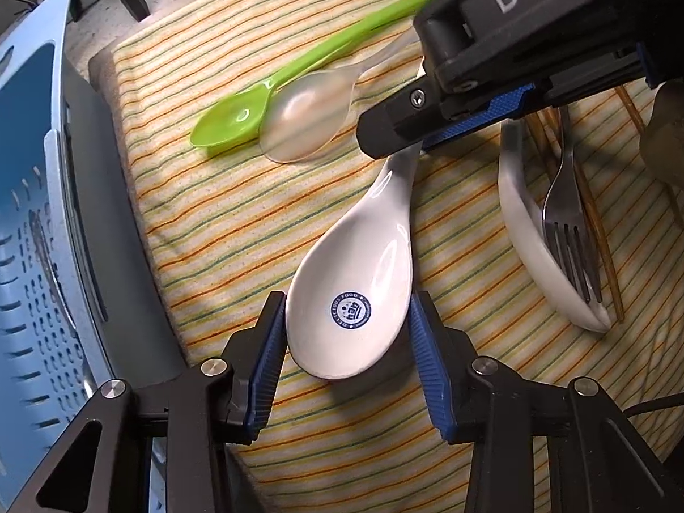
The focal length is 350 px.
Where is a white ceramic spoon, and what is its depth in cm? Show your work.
Pixel: (348, 300)
Endpoints: (313, 246), (412, 272)
Size in pixels = sqrt((412 - 313)^2 + (272 - 246)^2) = 102 px
Real size: about 3.6 cm
Depth = focal length * real size / size in pixels = 350 * 3.6 / 102 = 12.4 cm
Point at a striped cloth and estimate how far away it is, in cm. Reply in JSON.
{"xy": [351, 458], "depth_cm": 11.6}
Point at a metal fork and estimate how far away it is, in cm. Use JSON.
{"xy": [568, 241], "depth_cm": 13.3}
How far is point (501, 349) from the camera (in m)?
0.128
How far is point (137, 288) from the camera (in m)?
0.129
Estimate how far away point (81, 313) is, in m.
0.084
